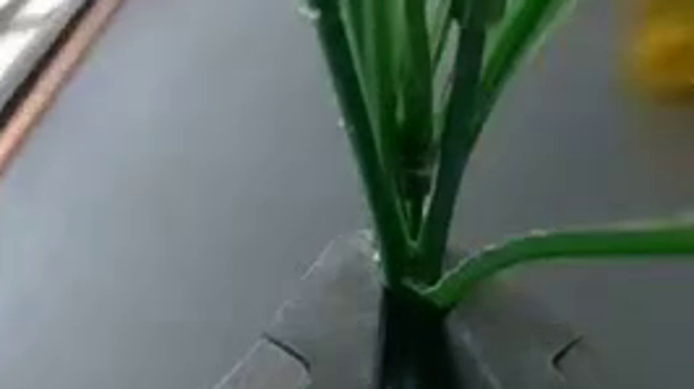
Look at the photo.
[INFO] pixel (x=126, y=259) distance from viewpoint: 493 mm.
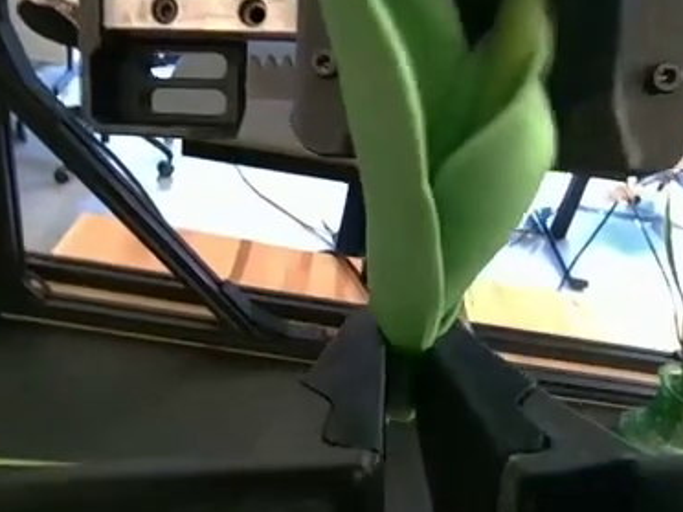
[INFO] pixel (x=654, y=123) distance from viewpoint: 97 mm.
